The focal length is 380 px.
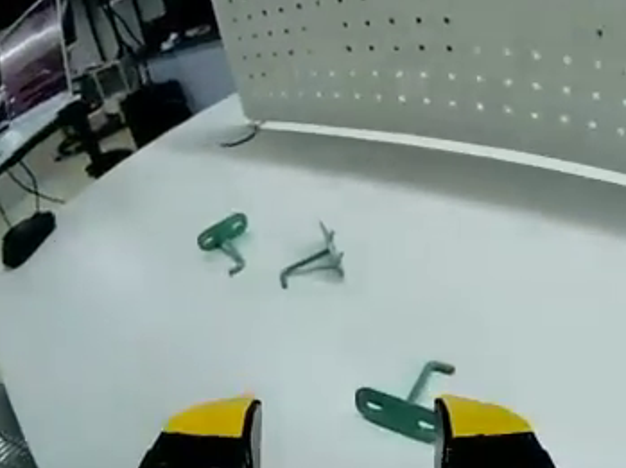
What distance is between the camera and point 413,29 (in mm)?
287

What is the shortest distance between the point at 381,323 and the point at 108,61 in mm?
6007

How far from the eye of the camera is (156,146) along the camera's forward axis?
565 millimetres

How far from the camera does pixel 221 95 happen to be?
225.4 centimetres

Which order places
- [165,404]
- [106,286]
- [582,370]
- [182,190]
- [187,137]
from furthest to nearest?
[187,137]
[182,190]
[106,286]
[165,404]
[582,370]

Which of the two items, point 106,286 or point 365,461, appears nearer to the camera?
point 365,461

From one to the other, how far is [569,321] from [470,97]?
0.210 m

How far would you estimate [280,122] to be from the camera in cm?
47.1

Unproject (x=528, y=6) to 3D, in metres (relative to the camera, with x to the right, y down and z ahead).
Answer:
(0.158, -0.172, 0.213)

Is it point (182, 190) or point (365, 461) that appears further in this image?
point (182, 190)

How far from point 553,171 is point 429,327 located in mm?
197

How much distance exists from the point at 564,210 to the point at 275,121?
0.356 meters

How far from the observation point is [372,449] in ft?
0.499

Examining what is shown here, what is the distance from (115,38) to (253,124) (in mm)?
6070

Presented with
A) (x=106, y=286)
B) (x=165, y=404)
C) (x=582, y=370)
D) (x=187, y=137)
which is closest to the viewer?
(x=582, y=370)

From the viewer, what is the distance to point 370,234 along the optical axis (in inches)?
10.75

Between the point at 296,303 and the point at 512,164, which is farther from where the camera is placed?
the point at 512,164

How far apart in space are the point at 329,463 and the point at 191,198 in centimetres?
30.7

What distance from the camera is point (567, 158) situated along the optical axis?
0.268m

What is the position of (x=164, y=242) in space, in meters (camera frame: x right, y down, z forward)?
(-0.137, 0.009, 0.330)

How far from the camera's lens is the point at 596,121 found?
231 mm

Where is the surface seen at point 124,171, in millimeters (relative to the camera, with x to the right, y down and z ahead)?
(-283, -91, 512)

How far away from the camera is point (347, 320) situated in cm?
21.7
